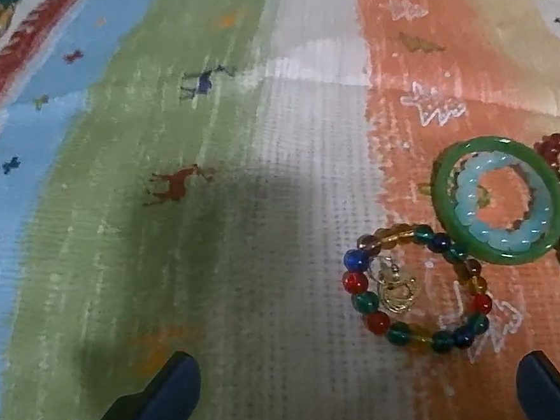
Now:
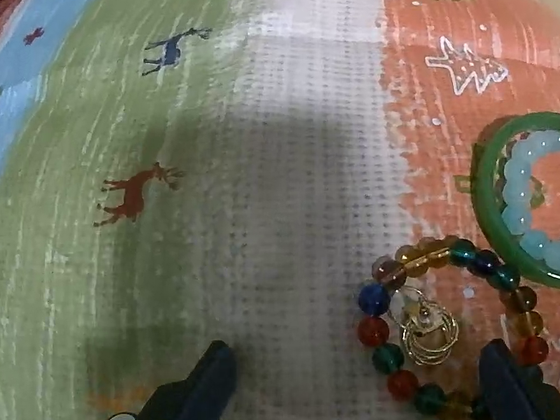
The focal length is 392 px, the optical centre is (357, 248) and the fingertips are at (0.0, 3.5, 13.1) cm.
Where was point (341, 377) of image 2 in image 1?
[332, 316]
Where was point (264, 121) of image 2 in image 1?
[278, 139]
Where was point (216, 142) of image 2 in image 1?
[243, 151]
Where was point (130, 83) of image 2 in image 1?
[169, 104]
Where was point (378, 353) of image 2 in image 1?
[360, 299]
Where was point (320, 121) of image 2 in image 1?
[319, 141]
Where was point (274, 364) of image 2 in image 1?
[280, 305]
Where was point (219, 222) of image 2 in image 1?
[245, 206]
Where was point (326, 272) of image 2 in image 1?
[322, 244]
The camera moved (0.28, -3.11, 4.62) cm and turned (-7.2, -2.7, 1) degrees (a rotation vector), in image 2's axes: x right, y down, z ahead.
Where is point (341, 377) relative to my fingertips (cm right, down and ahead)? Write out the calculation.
Match in image 1: (332, 316)
Lens distortion: small
Without the rotation = (332, 316) rotated by (7.2, 2.7, -1) degrees = (351, 266)
Disparity in y = 266 - 377 = -111 px
Pixels from centre = 266 - 248 = 18 px
Depth = (focal length · move down - pixels from centre · move ahead) / disparity = (392 · (-3.11) - 18 · 4.62) / (-111) = (-1219.12 - 83.16) / (-111) = -1302.28 / (-111) = 11.7 cm
Right of the camera ≈ -0.5 cm
Down from the camera ≈ 4.0 cm
From the fingertips = (right, down, depth) - fingertips = (-0.5, 4.0, 11.7) - (0.0, 3.5, 13.1) = (-0.5, 0.5, -1.4) cm
Between the fingers? yes
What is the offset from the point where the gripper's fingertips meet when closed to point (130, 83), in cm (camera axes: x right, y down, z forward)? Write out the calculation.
Match in image 1: (169, 104)
Lens distortion: too large to triangulate
Estimated depth ≈ 15.0 cm
Right of the camera ≈ -10.7 cm
Down from the camera ≈ -7.8 cm
From the fingertips = (right, down, depth) - fingertips = (-10.7, -7.8, 15.0) - (0.0, 3.5, 13.1) = (-10.7, -11.3, 1.9) cm
Between the fingers? no
